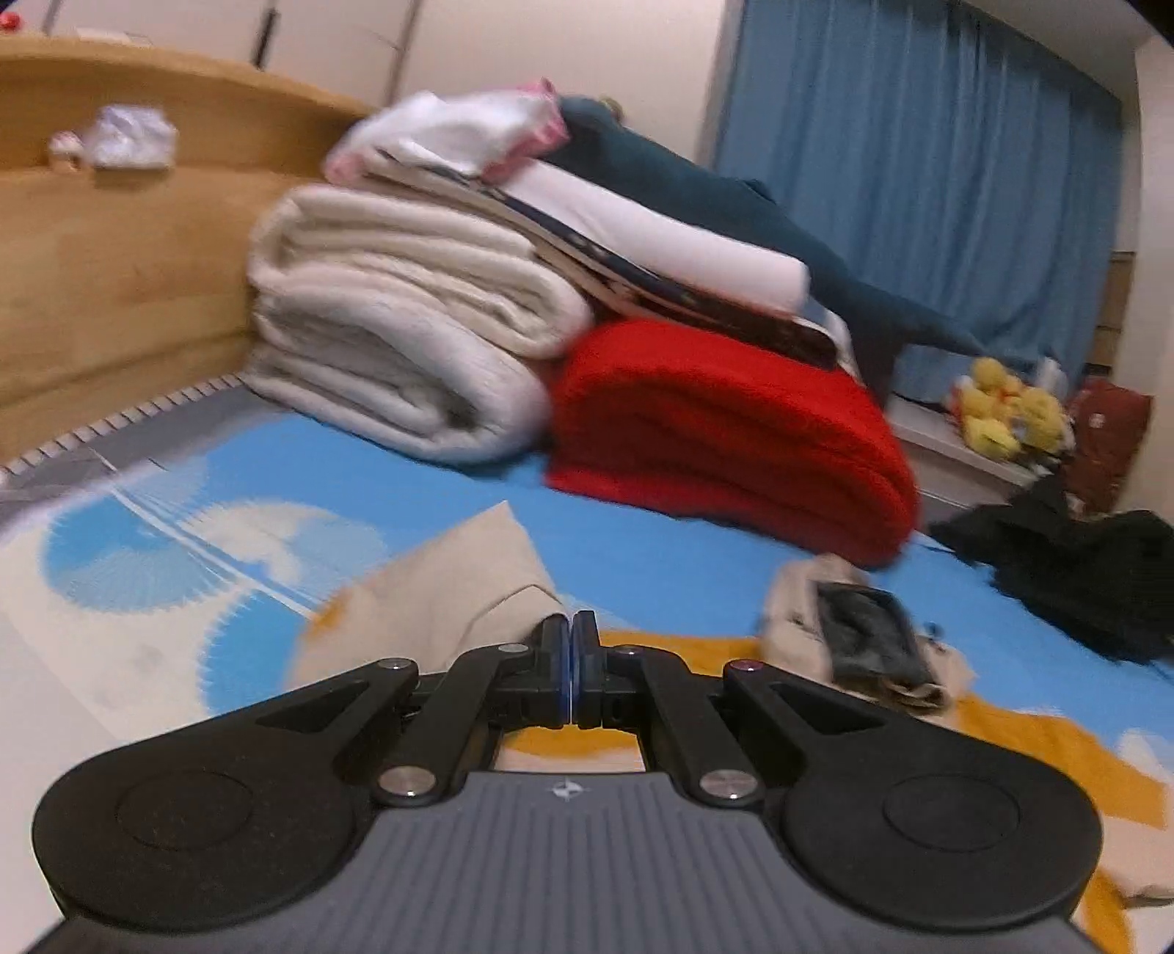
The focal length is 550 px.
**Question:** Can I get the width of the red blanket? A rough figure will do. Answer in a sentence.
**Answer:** The physical width of the red blanket comes out to 10 inches.

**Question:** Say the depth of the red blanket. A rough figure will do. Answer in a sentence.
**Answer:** The distance from the camera to the red blanket comes out to 28 inches.

